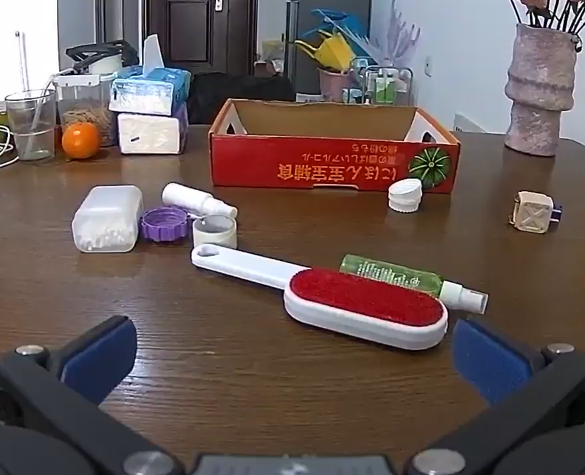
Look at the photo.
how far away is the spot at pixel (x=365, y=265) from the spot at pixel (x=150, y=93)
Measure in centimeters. 47 centimeters
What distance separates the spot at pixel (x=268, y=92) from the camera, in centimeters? 199 centimeters
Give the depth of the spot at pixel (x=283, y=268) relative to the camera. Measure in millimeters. 429 millimeters
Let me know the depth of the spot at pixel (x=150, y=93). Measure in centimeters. 71 centimeters
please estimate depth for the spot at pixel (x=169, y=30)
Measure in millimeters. 4581 millimeters
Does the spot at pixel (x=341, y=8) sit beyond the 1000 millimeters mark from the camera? Yes
